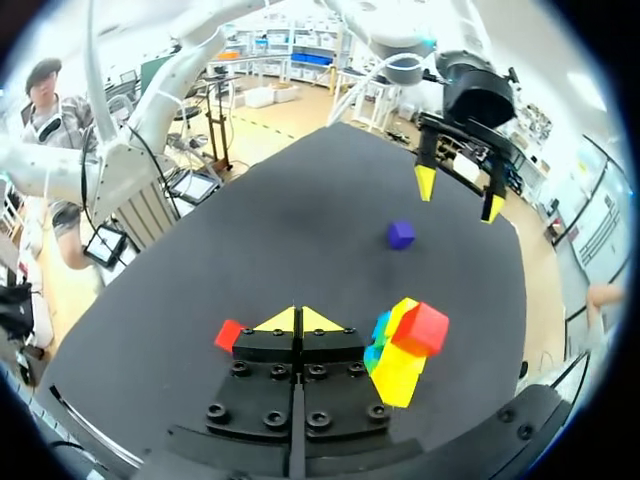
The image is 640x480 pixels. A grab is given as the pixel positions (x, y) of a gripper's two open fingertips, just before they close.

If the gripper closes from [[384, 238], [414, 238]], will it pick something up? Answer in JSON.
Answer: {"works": true}

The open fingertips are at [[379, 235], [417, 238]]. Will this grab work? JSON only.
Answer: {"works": true}

